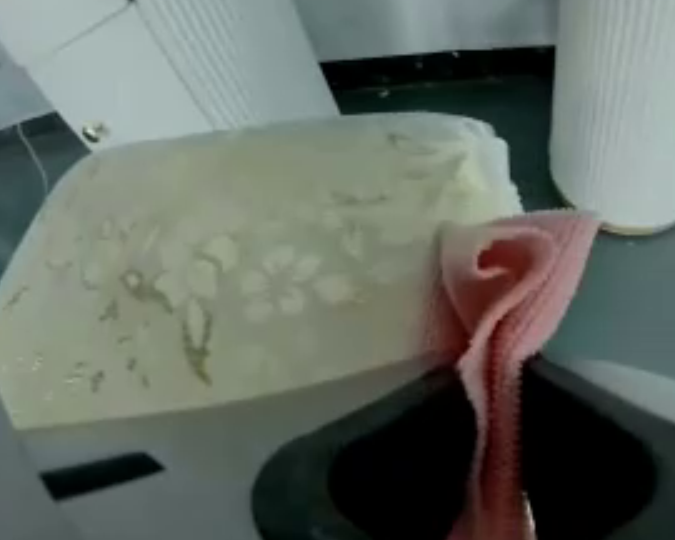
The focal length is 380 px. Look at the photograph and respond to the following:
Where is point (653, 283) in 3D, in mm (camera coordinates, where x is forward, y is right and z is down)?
(428, 445, 50)

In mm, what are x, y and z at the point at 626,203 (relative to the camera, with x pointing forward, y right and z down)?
(414, 394, -74)

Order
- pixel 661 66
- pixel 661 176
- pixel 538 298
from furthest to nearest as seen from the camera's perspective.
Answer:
pixel 661 176, pixel 661 66, pixel 538 298

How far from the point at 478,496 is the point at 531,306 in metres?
0.057

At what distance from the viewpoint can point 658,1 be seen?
183mm

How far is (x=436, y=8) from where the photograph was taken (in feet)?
2.124

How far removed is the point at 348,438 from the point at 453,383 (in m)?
0.030

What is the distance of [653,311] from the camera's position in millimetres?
417

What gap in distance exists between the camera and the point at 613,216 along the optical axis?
1.475 feet

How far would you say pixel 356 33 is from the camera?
76.6 cm

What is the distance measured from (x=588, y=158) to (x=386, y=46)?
1.870 ft

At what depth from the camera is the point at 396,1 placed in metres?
0.662

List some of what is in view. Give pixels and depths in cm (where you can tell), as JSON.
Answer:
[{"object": "cloth", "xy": [501, 333], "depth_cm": 9.4}, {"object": "seat", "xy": [233, 263]}]

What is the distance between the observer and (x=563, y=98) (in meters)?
0.401

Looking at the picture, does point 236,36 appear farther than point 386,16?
No

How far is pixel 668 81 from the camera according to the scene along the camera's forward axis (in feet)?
0.781

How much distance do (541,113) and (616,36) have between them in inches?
17.25

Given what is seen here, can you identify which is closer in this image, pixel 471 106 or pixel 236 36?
pixel 236 36
